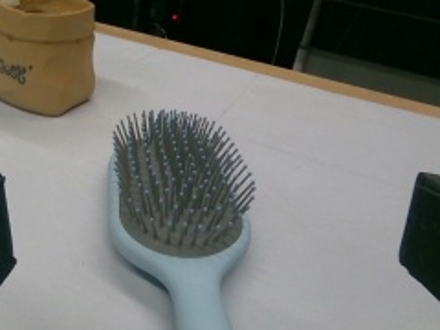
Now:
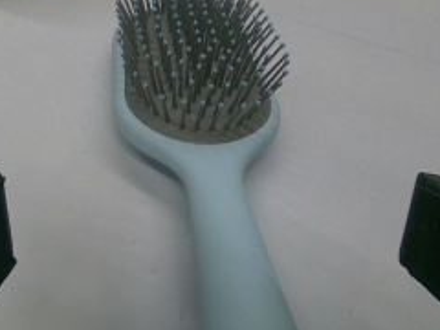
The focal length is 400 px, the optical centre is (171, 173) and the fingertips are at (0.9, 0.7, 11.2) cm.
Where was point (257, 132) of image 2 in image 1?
[232, 247]
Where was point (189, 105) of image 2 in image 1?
[174, 225]
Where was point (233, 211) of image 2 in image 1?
[212, 317]
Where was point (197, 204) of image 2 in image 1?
[179, 308]
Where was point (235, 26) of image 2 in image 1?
[210, 159]
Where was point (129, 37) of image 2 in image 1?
[123, 167]
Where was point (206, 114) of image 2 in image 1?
[188, 232]
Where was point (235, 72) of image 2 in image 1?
[211, 198]
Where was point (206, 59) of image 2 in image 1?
[187, 188]
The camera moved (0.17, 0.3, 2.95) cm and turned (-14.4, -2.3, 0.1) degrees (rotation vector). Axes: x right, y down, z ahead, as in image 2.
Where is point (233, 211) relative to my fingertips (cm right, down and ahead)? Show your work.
Same point in image 1: (212, 317)
Lens distortion: small
With the camera's turn undone = (212, 317) rotated by (14.4, 2.3, -0.1) degrees = (226, 211)
Shift in x = 226 - 233 = -7 px, too small to triangulate
Depth by eye ≈ 12.8 cm
Right of the camera = (x - centre x) * depth / focal length = (233 - 171) * 12.8 / 400 = 2.0 cm
Down from the camera = (y - centre y) * depth / focal length = (211 - 173) * 12.8 / 400 = 1.2 cm
From the fingertips = (right, down, depth) - fingertips = (2.0, 1.2, 12.8) - (0.9, 0.7, 11.2) = (1.1, 0.5, 1.6) cm
Is that point where the fingertips would close? maybe
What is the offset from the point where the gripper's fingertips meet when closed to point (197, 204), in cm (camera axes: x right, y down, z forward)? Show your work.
Same point in image 1: (179, 308)
Lens distortion: small
With the camera's turn undone = (179, 308) rotated by (14.4, 2.3, -0.1) degrees = (195, 203)
Shift in x = 195 - 197 = -2 px, too small to triangulate
Depth by eye ≈ 13.4 cm
Right of the camera = (x - centre x) * depth / focal length = (197 - 171) * 13.4 / 400 = 0.9 cm
Down from the camera = (y - centre y) * depth / focal length = (204 - 173) * 13.4 / 400 = 1.0 cm
From the fingertips = (right, down, depth) - fingertips = (0.9, 1.0, 13.4) - (0.9, 0.7, 11.2) = (0.0, 0.3, 2.2) cm
Is that point where the fingertips would close? no
